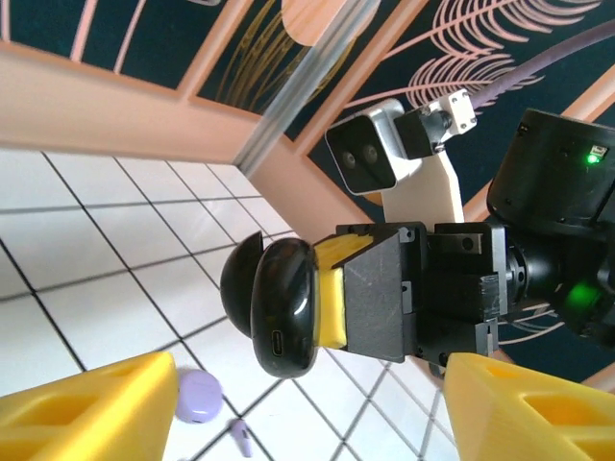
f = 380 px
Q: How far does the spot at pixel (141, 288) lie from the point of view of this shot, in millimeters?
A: 419 millimeters
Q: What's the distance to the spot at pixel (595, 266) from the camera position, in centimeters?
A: 22.0 centimeters
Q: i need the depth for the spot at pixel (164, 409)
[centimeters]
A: 8.6 centimeters
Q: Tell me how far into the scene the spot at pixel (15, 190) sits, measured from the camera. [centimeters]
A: 40.2 centimeters
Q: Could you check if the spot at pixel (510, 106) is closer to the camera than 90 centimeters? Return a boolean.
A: True
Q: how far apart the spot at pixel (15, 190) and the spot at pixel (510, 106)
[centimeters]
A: 72.7 centimeters
